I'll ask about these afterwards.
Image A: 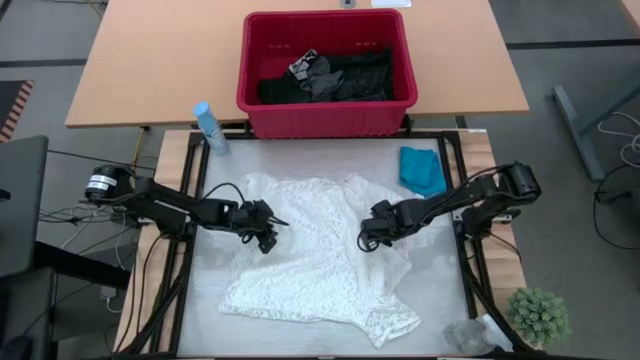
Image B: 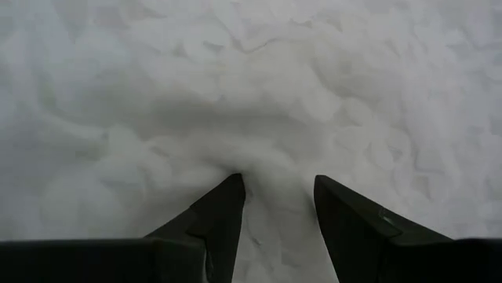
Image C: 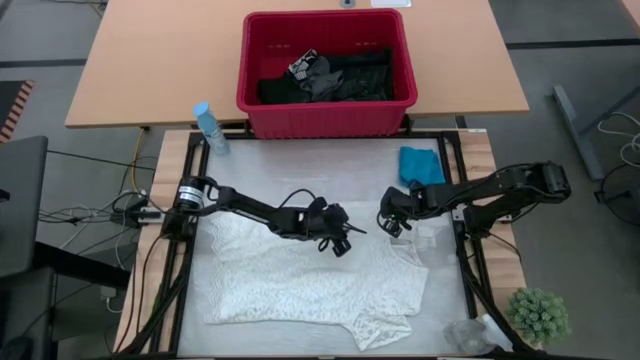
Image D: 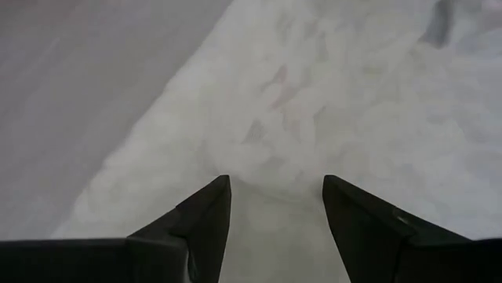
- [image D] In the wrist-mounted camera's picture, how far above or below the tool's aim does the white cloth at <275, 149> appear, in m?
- Up 0.005 meters
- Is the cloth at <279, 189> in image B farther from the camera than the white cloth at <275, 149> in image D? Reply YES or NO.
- NO
